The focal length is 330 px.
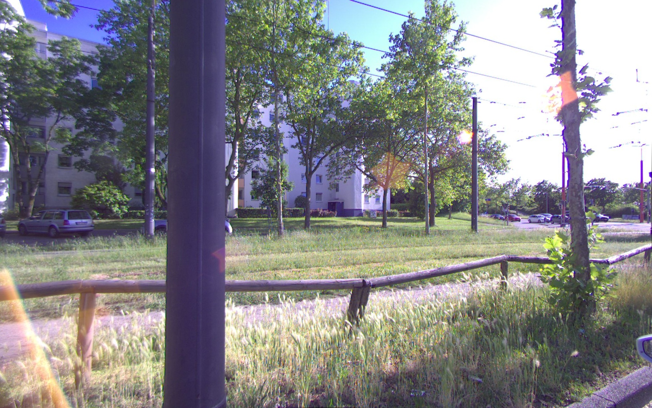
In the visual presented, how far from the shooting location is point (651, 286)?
519cm

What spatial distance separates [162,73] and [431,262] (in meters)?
7.95

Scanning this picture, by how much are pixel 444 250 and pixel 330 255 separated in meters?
4.02

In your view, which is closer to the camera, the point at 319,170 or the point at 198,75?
the point at 198,75

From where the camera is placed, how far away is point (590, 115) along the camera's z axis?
4155 mm

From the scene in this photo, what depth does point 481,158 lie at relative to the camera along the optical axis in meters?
34.6

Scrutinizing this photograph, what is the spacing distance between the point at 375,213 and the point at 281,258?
45.6m

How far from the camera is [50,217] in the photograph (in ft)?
57.4

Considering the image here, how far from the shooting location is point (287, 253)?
1016 cm

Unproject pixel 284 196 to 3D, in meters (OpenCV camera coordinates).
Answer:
(-5.82, -1.21, 43.66)

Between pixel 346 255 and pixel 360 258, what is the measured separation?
0.52 m

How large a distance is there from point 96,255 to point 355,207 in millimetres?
44180

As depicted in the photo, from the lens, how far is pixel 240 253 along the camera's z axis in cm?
1003

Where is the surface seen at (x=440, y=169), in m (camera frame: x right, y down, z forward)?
(12.33, -3.91, 36.68)

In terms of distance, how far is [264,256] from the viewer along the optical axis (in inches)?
343

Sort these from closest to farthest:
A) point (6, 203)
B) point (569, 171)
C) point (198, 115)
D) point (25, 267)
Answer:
point (198, 115) < point (569, 171) < point (25, 267) < point (6, 203)

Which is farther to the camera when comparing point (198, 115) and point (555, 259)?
point (555, 259)

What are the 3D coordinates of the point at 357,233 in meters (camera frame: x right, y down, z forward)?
(1.46, 1.31, 16.99)

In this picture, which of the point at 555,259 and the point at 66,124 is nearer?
the point at 555,259

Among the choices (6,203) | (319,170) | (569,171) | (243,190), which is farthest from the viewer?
(319,170)

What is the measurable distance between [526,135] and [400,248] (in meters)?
11.4

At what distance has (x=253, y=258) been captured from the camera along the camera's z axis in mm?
8526

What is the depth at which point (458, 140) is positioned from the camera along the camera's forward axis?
1165 inches
